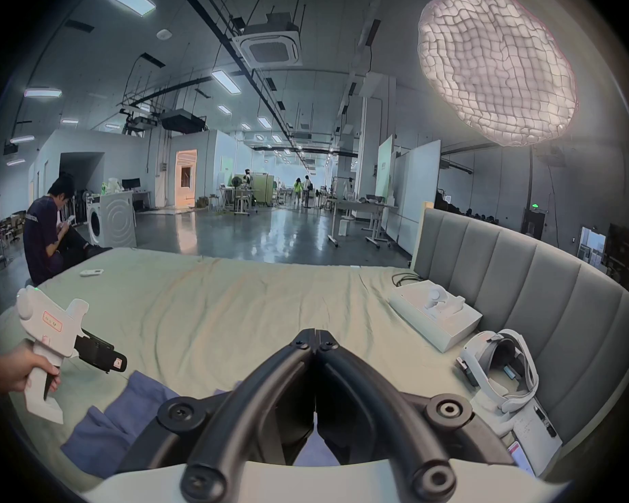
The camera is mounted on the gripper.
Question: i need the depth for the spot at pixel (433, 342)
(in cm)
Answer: 44.9 cm.

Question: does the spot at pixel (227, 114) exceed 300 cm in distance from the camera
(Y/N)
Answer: Y.

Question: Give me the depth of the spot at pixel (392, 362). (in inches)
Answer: 15.9 in.

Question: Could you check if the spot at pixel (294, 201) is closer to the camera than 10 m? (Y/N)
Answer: Y.

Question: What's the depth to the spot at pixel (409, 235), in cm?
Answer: 299.4 cm.

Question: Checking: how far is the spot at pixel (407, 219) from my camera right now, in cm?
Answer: 310.5 cm.

